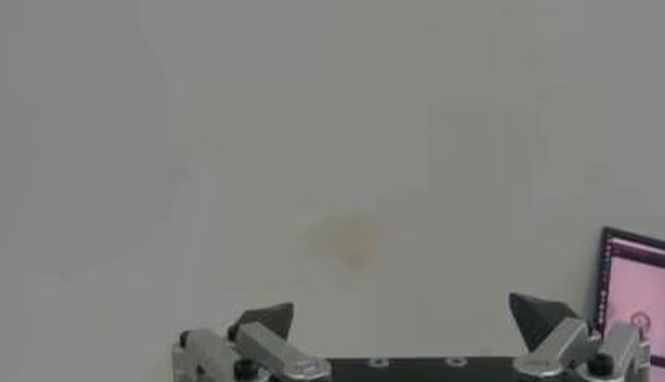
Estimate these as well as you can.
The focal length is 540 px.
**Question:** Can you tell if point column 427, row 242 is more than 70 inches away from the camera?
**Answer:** no

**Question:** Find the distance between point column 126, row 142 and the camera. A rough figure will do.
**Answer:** 25 inches or so.

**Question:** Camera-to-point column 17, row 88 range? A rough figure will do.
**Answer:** Estimated at 26 inches.

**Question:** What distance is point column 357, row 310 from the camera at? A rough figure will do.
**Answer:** Depth: 26 inches.

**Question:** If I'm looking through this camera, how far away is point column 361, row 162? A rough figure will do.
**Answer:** That's 26 inches.

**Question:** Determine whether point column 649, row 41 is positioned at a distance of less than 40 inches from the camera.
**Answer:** yes

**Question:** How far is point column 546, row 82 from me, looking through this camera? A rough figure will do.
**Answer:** Estimated at 27 inches.

